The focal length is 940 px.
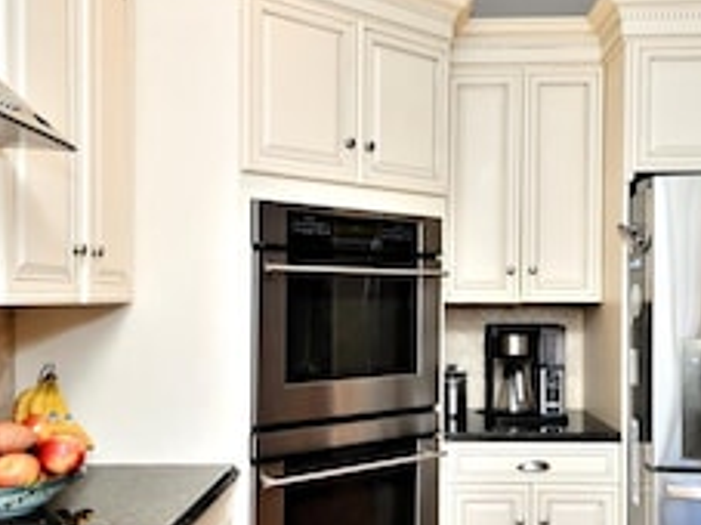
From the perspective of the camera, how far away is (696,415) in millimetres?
2823

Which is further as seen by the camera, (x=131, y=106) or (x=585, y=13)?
(x=585, y=13)

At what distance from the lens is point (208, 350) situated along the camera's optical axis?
8.05 ft

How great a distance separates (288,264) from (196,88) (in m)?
0.52

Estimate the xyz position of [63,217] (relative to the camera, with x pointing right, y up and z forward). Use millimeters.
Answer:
(-611, 92, 1989)

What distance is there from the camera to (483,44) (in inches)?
134

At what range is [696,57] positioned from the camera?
124 inches

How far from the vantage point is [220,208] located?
8.10 feet

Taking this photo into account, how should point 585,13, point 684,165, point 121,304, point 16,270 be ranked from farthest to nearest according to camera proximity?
point 585,13 → point 684,165 → point 121,304 → point 16,270

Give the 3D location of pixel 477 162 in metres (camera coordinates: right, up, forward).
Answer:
(0.45, 0.35, 3.39)

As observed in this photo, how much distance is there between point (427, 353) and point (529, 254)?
0.69m

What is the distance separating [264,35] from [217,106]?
0.24m

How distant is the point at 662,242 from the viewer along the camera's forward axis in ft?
9.40

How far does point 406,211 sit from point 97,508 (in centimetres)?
137

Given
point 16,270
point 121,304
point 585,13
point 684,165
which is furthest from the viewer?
point 585,13

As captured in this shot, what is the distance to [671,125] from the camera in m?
3.14

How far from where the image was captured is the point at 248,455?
7.98 ft

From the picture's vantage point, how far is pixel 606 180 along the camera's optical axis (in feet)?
11.0

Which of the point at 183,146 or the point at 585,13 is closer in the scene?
the point at 183,146

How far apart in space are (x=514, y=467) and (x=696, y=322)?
750 mm

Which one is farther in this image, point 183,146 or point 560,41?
point 560,41

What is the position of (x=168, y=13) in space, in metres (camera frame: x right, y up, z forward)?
(-0.48, 0.65, 2.50)

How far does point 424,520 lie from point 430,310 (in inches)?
26.0
